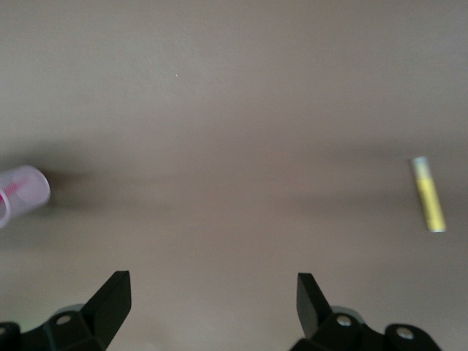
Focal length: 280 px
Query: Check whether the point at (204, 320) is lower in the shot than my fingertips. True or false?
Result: True
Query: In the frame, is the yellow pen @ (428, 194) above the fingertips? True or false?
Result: True
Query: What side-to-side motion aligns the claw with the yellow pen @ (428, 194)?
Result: Right: 32.2 cm
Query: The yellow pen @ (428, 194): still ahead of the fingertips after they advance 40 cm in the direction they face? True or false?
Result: False
